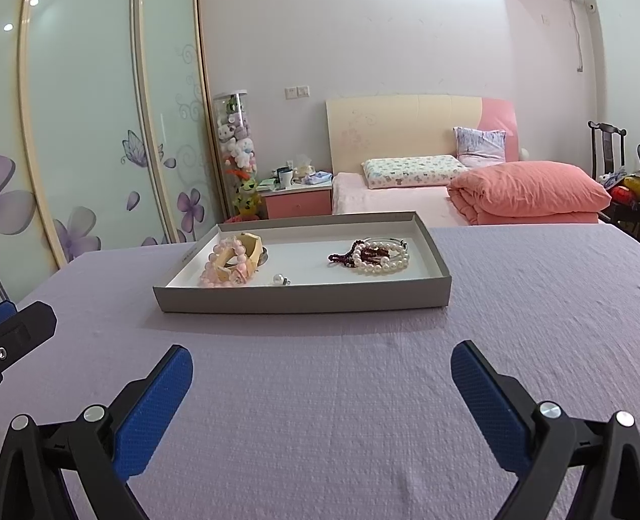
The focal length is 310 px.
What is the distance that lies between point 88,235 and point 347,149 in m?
1.723

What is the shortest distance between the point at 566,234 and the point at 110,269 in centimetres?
79.8

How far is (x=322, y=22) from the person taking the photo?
176.7 centimetres

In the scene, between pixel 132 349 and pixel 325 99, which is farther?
pixel 325 99

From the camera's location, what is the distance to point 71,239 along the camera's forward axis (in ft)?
2.889

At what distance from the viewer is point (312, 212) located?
2041 mm

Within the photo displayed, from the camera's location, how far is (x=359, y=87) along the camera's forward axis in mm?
1980

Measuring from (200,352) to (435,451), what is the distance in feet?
0.715

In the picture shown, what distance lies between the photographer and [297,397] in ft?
0.710

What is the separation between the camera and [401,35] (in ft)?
5.818

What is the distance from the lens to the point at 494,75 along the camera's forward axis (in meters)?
1.823

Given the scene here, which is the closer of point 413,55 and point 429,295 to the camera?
point 429,295

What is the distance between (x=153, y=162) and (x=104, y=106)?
1.442 feet

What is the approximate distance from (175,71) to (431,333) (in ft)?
6.786

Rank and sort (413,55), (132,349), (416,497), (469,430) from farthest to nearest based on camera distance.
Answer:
(413,55)
(132,349)
(469,430)
(416,497)

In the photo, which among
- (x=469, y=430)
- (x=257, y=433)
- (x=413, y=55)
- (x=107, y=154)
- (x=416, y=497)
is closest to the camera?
(x=416, y=497)

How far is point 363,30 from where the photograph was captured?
178.1 centimetres

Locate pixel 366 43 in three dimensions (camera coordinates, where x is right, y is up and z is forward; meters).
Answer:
(0.332, 1.547, 1.828)

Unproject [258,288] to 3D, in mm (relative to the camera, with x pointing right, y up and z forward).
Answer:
(-60, -28, 300)

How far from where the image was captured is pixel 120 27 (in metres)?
0.976

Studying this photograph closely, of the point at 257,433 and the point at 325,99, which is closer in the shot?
the point at 257,433

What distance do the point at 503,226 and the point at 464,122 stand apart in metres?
1.929

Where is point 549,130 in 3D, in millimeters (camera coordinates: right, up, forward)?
(1954, 1098, 1946)
